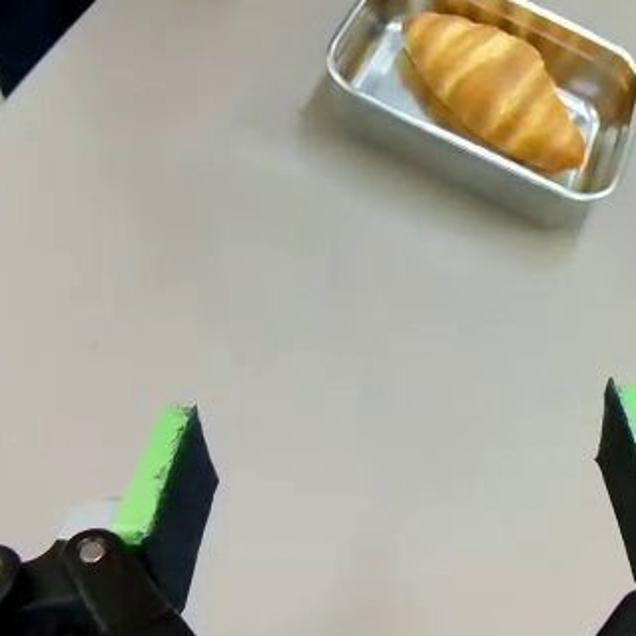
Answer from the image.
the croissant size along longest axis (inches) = 5.6
